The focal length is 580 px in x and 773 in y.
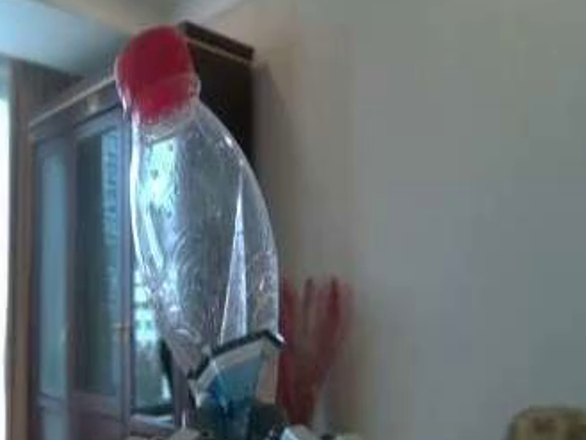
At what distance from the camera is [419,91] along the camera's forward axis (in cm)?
225.6

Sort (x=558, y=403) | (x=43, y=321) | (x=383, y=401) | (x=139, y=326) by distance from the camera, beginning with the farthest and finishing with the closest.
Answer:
(x=43, y=321), (x=139, y=326), (x=383, y=401), (x=558, y=403)

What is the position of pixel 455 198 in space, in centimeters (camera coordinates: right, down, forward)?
(55.0, -5.6, 214.5)

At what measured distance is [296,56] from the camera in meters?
2.654

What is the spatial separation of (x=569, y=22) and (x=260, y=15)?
1.367 metres

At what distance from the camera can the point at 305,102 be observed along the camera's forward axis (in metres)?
2.605

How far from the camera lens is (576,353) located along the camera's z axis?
73.53 inches

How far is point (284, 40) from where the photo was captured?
107.17 inches

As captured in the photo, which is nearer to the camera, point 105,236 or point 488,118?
point 488,118

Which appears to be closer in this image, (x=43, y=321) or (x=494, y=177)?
(x=494, y=177)

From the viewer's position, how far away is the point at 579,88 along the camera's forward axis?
1916 millimetres

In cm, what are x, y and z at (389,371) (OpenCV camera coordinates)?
(34.7, 42.4, 224.9)

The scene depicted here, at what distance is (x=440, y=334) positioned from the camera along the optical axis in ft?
7.008

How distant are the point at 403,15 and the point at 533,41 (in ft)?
1.601

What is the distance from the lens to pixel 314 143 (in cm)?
256.2

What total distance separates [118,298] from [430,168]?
1505mm

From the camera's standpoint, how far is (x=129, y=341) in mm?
2664

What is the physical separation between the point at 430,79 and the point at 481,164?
1.019ft

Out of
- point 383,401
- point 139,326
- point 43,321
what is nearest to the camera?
point 383,401

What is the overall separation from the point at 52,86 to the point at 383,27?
2.484m

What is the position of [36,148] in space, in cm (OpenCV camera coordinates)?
(-164.6, -34.8, 351.4)

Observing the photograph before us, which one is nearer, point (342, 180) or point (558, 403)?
point (558, 403)

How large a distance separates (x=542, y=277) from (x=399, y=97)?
0.703 metres
